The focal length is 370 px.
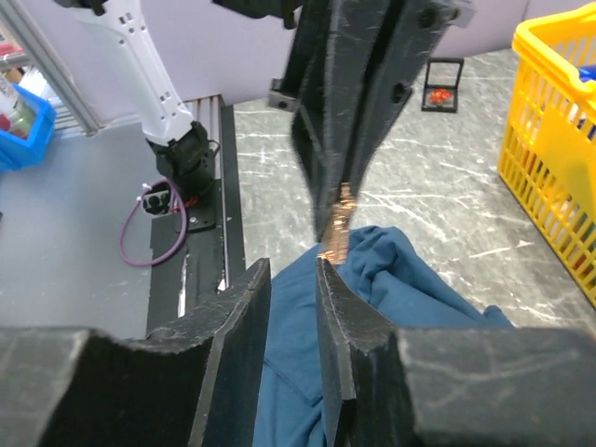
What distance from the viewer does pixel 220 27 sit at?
0.745 meters

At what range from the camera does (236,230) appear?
2.029 feet

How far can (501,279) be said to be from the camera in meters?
0.509

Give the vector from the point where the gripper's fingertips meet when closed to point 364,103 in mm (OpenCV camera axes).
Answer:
(34, -75, 26)

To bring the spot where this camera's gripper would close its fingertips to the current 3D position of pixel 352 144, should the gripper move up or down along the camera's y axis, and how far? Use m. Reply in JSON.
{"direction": "up", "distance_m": 0.056}

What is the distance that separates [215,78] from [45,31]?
327mm

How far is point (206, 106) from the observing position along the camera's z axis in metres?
0.845

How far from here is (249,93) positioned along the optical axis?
87.5 centimetres

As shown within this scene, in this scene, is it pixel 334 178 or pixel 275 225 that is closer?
pixel 334 178

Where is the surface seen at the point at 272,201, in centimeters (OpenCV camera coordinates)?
(-5.8, -3.5, 64.8)

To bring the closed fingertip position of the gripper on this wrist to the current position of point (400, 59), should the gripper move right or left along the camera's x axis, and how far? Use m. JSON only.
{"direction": "right", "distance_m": 0.049}

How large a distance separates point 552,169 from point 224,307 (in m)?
0.515

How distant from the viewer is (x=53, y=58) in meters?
0.722

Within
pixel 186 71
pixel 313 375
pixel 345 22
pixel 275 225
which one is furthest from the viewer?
pixel 186 71

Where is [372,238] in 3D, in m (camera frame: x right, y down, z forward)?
(0.094, 0.024, 0.507)

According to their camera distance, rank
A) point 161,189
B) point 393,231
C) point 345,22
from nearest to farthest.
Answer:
point 345,22, point 393,231, point 161,189

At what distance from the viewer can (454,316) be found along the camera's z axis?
0.401 m

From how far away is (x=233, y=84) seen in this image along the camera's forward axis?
0.849 metres

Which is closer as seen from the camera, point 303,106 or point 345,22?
point 345,22

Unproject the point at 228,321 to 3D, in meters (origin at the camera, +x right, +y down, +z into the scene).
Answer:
(-0.017, 0.023, 0.084)

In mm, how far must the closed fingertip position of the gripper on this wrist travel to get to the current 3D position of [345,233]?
34

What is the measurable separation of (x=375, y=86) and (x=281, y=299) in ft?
1.295

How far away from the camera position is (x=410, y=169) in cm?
65.4

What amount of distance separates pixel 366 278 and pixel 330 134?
348 mm

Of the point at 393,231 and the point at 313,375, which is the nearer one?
the point at 313,375

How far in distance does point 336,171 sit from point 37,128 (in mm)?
861

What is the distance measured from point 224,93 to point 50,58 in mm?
348
